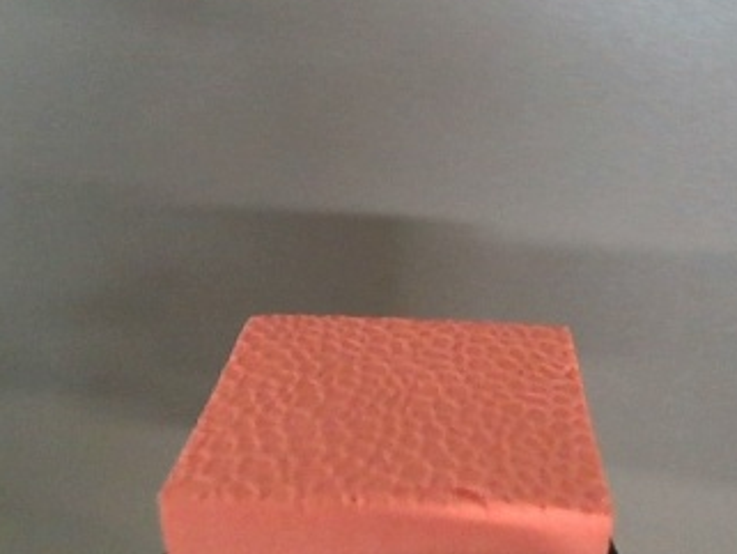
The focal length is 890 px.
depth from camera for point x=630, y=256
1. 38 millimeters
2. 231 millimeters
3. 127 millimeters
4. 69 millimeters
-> 2
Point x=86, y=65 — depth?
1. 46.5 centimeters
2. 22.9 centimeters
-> 2
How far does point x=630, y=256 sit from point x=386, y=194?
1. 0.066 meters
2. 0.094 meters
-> 1
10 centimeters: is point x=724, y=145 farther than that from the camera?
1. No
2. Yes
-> 2
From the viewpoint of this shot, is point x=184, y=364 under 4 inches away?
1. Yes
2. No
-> 2
